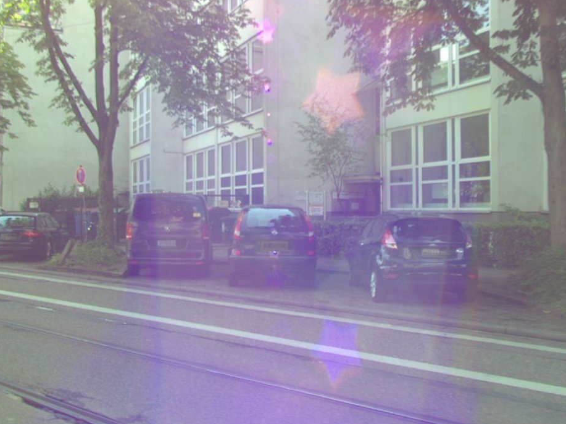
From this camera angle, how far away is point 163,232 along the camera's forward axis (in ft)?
42.9

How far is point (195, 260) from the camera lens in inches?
517

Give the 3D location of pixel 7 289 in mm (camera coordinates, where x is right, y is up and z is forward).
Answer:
(-5247, -1443, 11645)

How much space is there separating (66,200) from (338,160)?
14.4m

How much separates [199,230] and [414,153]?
12.0 m

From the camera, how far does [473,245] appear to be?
974 centimetres

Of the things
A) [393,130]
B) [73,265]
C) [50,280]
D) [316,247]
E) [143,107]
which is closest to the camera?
[316,247]

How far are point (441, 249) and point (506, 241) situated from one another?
6816mm

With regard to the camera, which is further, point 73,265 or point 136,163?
point 136,163

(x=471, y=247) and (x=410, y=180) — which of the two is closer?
(x=471, y=247)

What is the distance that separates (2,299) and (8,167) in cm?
2764

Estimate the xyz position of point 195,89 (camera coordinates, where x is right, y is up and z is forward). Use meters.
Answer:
(-2.55, 3.49, 17.80)

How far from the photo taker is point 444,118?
19643 millimetres

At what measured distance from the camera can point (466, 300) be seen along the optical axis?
9903 mm

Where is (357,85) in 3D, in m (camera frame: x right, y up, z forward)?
(2.94, 4.82, 24.18)

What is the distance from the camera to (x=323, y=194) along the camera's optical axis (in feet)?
77.0

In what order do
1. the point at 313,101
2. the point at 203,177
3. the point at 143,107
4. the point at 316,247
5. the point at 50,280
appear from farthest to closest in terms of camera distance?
the point at 143,107 → the point at 203,177 → the point at 313,101 → the point at 50,280 → the point at 316,247

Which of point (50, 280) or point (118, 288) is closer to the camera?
point (118, 288)

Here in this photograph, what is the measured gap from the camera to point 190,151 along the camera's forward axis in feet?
102

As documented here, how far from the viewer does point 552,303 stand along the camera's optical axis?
927cm

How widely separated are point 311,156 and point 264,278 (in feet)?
38.6

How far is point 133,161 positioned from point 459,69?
21940 millimetres

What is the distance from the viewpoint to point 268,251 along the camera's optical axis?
11359 mm
